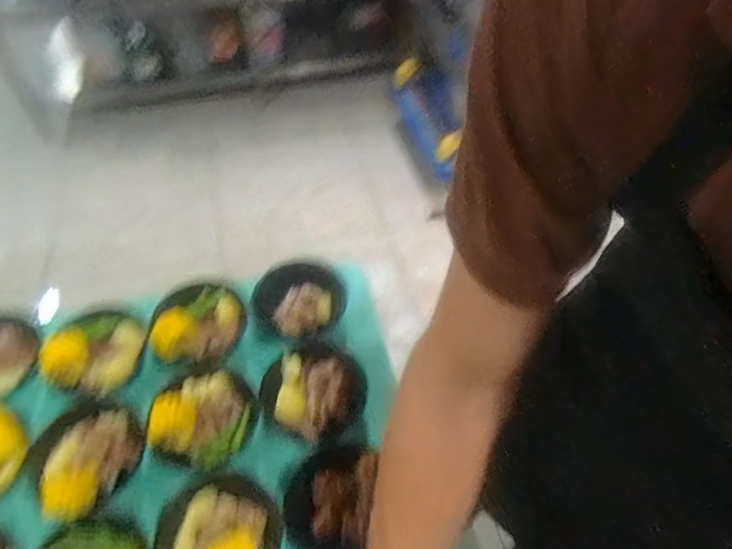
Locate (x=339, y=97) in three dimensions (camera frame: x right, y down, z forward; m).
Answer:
(-0.122, -0.814, 2.296)

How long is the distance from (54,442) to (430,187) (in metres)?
1.644

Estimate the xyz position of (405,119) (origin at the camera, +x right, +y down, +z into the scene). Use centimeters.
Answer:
(16.3, -64.3, 208.6)

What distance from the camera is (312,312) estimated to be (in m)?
0.734

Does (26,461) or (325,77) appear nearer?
(26,461)

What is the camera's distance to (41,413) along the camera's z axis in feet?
2.075

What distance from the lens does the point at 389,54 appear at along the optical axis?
237.8 cm

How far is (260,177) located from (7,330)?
1.295 metres

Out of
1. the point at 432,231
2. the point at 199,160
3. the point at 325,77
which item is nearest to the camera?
the point at 432,231

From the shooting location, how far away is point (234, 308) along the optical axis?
0.737m

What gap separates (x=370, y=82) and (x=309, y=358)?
1.889 metres

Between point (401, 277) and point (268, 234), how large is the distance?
0.557 m

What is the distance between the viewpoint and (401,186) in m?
2.040

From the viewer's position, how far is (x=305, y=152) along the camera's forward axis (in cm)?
201.8

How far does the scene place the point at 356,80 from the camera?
2319 mm

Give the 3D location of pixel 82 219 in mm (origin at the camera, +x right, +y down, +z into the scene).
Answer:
(-1009, -195, 1758)

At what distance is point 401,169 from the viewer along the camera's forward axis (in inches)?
80.40

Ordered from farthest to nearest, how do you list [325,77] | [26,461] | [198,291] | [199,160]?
1. [325,77]
2. [199,160]
3. [198,291]
4. [26,461]

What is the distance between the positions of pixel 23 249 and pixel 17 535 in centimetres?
191.4

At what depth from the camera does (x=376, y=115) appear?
209.5 cm

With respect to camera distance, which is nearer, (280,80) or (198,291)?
(198,291)

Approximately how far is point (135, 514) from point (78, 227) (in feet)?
4.781
